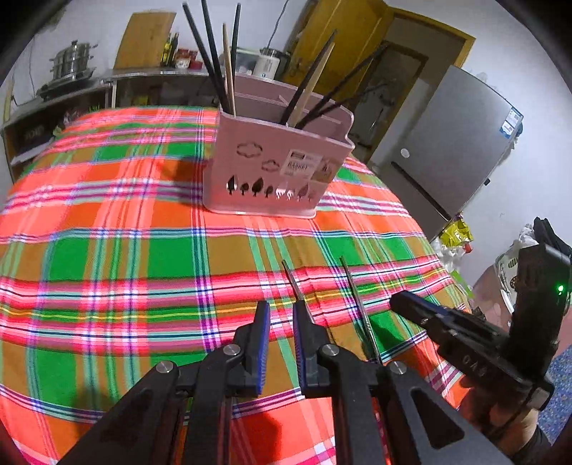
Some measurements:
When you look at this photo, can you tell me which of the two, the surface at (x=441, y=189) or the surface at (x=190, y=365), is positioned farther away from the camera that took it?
surface at (x=441, y=189)
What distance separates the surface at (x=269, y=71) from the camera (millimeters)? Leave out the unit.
1044
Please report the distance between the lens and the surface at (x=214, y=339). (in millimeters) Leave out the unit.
151
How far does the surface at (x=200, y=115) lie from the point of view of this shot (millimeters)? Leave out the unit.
423
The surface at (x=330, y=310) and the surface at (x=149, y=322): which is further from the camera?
surface at (x=330, y=310)
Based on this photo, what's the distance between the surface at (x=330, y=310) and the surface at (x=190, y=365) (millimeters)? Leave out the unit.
154
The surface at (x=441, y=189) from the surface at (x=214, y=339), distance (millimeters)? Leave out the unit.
1246
